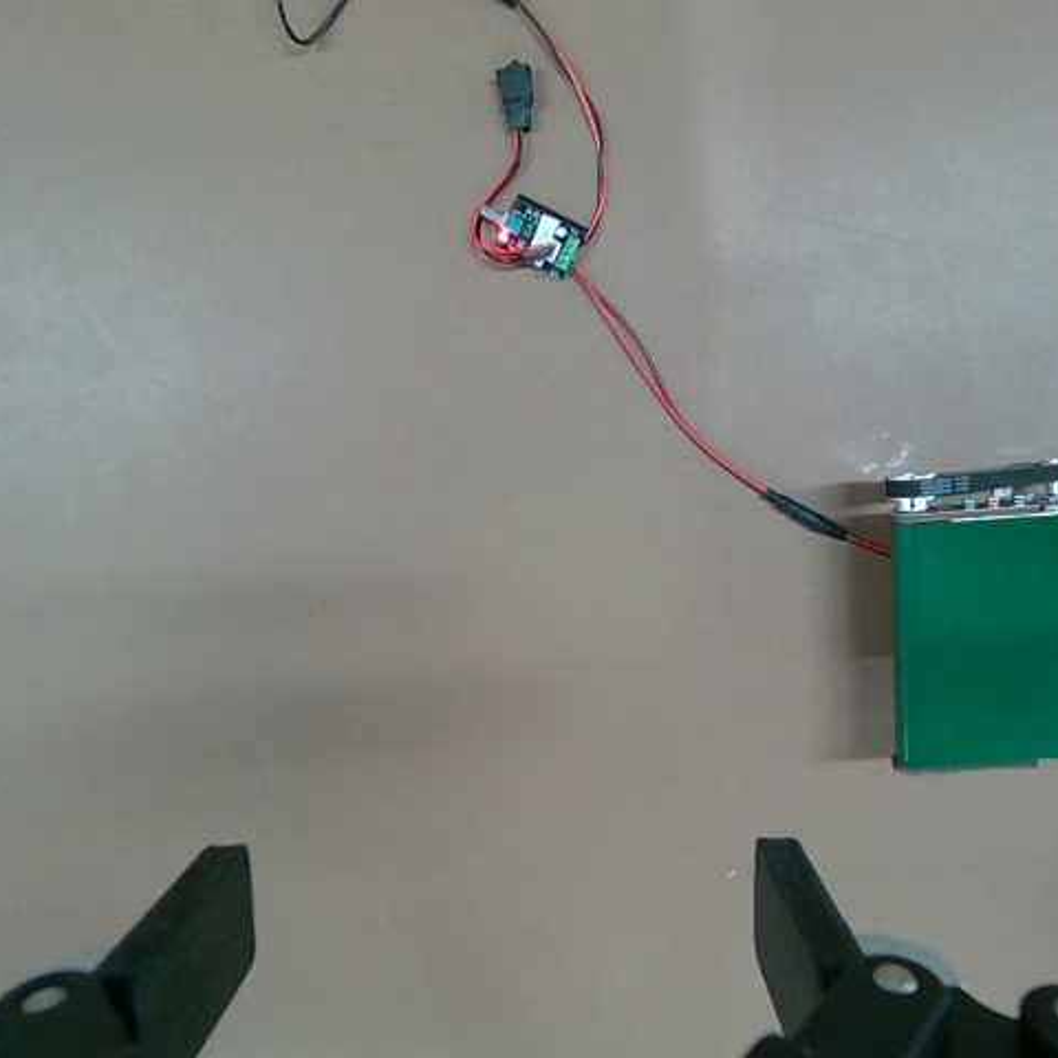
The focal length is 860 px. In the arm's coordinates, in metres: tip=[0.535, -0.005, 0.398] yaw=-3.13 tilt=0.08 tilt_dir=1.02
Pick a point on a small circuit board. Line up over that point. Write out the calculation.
Small circuit board: pixel (534, 225)
Spot straight below the gripper: (574, 534)
Offset right in the image ≈ -0.021 m
Offset up in the image ≈ 0.195 m
Image right, in the arm's axes = (cos(yaw), sin(yaw)) = (cos(-3.13), sin(-3.13)) = (-1.000, -0.012)
Image up, in the arm's axes = (-sin(yaw), cos(yaw)) = (0.012, -1.000)
Move = offset right × image right + offset up × image up = -0.021 × (-1.000, -0.012) + 0.195 × (0.012, -1.000) = (0.023, -0.195) m
Target = tip + move = (0.535, -0.005) + (0.023, -0.195) = (0.558, -0.200) m
Length of the move = √(0.023² + (-0.195)²) = 0.196 m
Lined up to begin with (within 0.02 m)? 0.196 ≥ 0.02, so no
